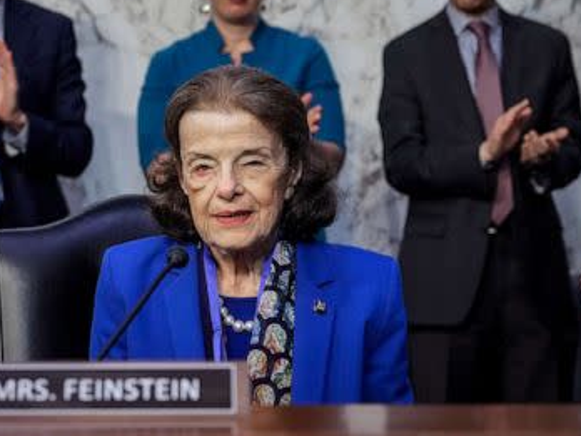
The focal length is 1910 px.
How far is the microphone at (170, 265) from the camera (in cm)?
298.3
